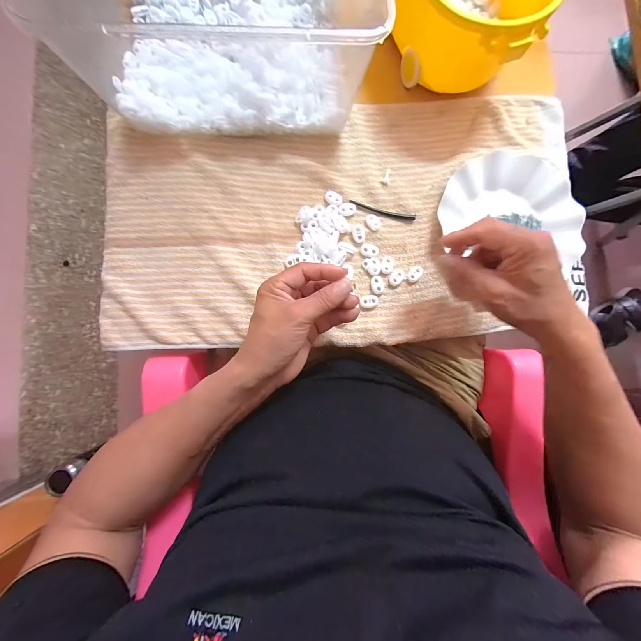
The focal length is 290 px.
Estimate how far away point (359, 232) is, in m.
0.358
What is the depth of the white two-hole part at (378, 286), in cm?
35.5
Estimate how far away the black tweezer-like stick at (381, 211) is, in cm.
36.6
